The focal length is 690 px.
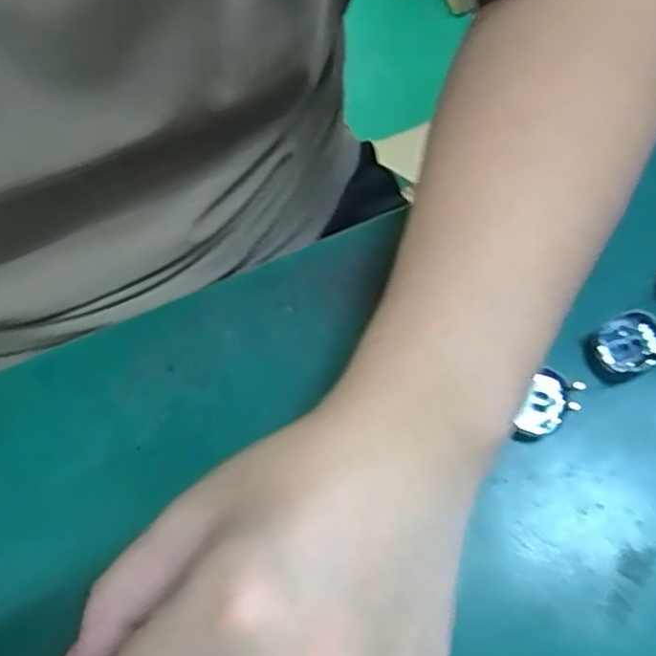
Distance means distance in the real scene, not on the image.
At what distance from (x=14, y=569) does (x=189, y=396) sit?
3.53 inches

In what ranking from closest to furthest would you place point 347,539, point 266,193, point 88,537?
point 347,539 < point 88,537 < point 266,193

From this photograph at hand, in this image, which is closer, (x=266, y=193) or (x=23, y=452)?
(x=23, y=452)

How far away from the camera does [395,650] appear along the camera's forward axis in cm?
17.5

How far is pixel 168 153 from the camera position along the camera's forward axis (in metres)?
0.285

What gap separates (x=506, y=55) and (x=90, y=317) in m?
0.214

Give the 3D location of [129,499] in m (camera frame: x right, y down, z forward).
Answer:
(-0.076, 0.066, 0.260)

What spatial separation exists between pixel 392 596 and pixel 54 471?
14.6cm

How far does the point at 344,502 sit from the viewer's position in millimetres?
187

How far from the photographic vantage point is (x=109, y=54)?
0.753 ft

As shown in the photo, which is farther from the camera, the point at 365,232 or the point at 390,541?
the point at 365,232

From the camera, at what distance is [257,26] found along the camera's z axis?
25.1 cm

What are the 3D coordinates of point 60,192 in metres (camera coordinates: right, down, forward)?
(-0.109, -0.055, 0.285)

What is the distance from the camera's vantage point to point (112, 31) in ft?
0.734

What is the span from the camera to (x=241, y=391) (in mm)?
278

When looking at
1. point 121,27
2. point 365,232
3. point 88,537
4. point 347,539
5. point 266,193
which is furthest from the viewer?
point 266,193

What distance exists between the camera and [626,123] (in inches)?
10.30

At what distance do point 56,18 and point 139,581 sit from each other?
173 millimetres

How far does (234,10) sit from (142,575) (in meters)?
0.187

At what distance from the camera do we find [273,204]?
0.355 metres

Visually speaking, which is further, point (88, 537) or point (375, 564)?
point (88, 537)

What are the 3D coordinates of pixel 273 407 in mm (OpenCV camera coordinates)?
(-22, 32, 274)
